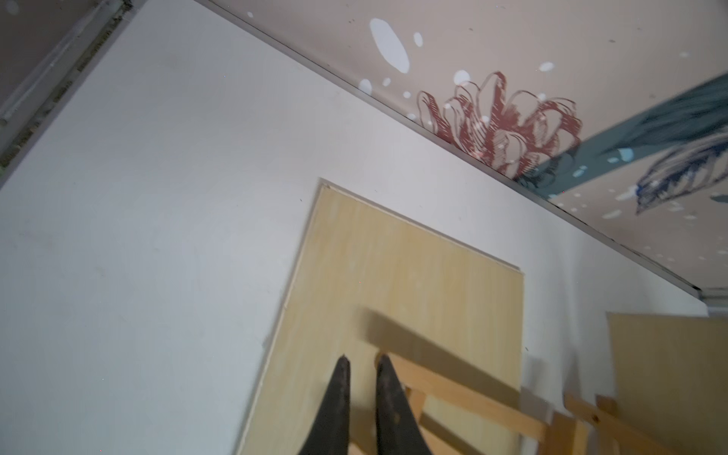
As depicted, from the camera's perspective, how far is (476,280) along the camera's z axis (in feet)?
1.021

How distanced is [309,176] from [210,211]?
9.4 centimetres

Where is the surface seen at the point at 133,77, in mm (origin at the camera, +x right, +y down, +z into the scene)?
(-198, -117, 220)

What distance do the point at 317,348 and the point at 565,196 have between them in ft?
1.534

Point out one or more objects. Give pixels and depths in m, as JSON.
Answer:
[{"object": "easel bar", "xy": [452, 390], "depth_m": 0.232}]

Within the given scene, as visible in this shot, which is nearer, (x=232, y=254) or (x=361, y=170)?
(x=232, y=254)

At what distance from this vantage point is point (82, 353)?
17.4cm

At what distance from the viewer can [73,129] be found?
197mm

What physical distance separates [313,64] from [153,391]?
1.090 feet

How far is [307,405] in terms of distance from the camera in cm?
21.6

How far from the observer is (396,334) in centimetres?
25.5

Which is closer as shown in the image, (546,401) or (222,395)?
(222,395)

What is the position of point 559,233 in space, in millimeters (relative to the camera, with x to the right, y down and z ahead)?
(323, 17, 417)

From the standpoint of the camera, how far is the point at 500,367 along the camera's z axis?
297 mm

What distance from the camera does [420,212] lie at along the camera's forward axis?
1.015 ft

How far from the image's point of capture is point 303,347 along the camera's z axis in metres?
0.225

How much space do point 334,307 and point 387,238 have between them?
0.087 meters

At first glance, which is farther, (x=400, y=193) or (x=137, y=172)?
(x=400, y=193)
